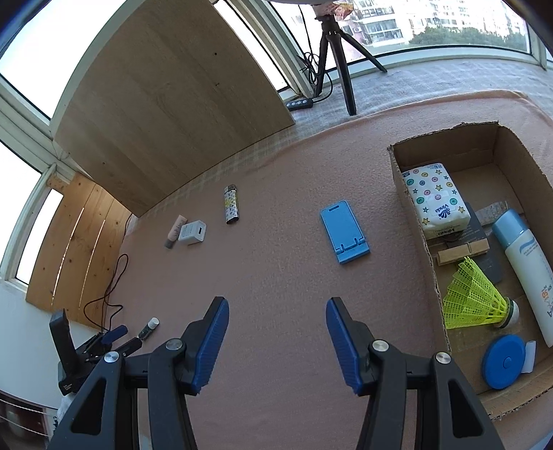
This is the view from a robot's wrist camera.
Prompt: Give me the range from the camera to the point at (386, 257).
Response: Roughly 21.2 centimeters

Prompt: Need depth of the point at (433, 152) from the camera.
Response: Roughly 19.3 centimeters

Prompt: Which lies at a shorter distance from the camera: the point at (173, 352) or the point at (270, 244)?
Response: The point at (173, 352)

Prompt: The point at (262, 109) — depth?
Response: Roughly 39.5 centimeters

